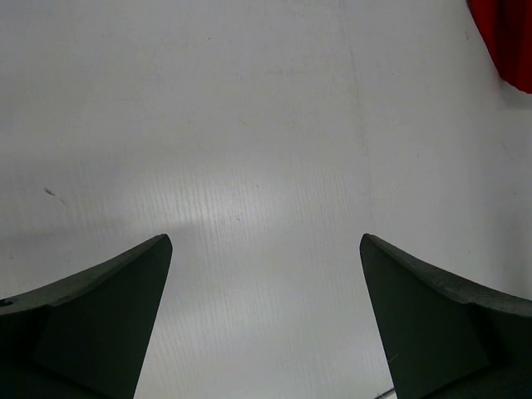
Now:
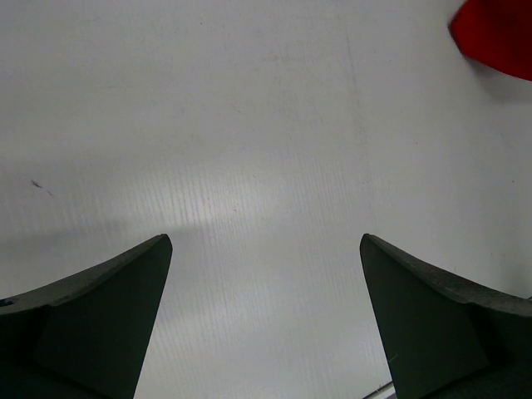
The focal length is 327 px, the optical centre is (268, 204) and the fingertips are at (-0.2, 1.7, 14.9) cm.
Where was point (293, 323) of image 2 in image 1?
[293, 330]
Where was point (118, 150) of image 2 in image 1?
[125, 155]
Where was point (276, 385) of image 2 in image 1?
[275, 390]
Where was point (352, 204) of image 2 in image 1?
[353, 213]
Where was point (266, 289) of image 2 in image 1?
[267, 296]
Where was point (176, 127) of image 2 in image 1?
[183, 137]
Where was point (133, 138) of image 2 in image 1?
[140, 145]
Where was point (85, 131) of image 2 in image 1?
[91, 136]
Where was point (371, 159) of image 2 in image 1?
[374, 170]
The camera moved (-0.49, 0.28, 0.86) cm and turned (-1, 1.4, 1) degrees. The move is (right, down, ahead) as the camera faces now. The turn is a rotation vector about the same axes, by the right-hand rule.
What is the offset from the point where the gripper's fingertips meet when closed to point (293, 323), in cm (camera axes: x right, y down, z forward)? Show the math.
In image 1: (293, 330)
Lens distortion: small
Corrected for the turn = (293, 330) rotated by (1, -1.4, -1) degrees = (287, 323)
Shift in x = 287 − 293 = -6 px, too small to triangulate
Estimated depth ≈ 30.9 cm
Right of the camera = (x − centre x) × depth ÷ focal length = (293 − 268) × 30.9 ÷ 327 = 2.4 cm
Down from the camera = (y − centre y) × depth ÷ focal length = (323 − 204) × 30.9 ÷ 327 = 11.2 cm
Offset = (right, down, depth) − fingertips = (2.4, 11.2, 30.9) − (-0.2, 1.7, 14.9) = (2.6, 9.5, 16.0) cm
Between the fingers? no
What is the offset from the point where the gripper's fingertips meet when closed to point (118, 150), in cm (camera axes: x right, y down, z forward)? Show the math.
In image 1: (125, 155)
Lens distortion: small
Corrected for the turn = (125, 155) rotated by (1, -1.4, -1) degrees = (114, 151)
Shift in x = 114 − 118 = -4 px, too small to triangulate
Estimated depth ≈ 24.4 cm
Right of the camera = (x − centre x) × depth ÷ focal length = (118 − 268) × 24.4 ÷ 327 = -11.2 cm
Down from the camera = (y − centre y) × depth ÷ focal length = (150 − 204) × 24.4 ÷ 327 = -4.0 cm
Offset = (right, down, depth) − fingertips = (-11.2, -4.0, 24.4) − (-0.2, 1.7, 14.9) = (-11.0, -5.7, 9.5) cm
Between the fingers? no
